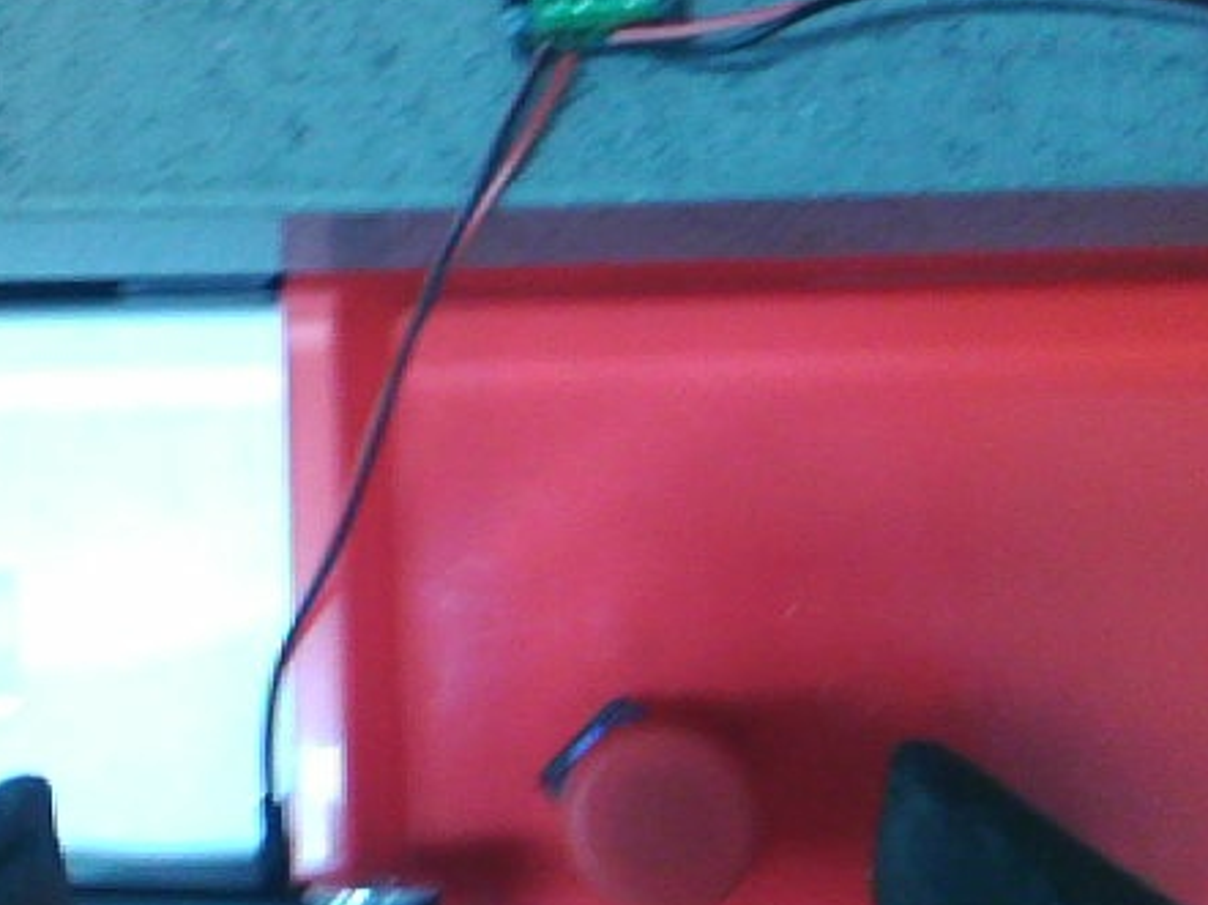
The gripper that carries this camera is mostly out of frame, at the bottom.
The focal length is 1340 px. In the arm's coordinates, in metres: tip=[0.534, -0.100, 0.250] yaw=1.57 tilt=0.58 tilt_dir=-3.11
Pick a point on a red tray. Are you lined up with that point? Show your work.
Red tray: at (1004, 509)
Where the gripper would land: (509, 823)
Gap right in the picture ≈ 0.124 m
Gap up in the picture ≈ 0.073 m
Picture right, in the arm's axes = (cos(yaw), sin(yaw)) = (cos(1.57), sin(1.57)) = (0.001, 1.000)
Picture up, in the arm's axes = (-sin(yaw), cos(yaw)) = (-1.000, 0.001)
Move = gap right · picture right + gap up · picture up = 0.124 · (0.001, 1.000) + 0.073 · (-1.000, 0.001) = (-0.073, 0.124) m
New position = tip + move = (0.534, -0.100) + (-0.073, 0.124) = (0.461, 0.024) m
Length of the move = √((-0.073)² + 0.124²) = 0.144 m
Lined up (within 0.02 m)? 0.144 ≥ 0.02, so no
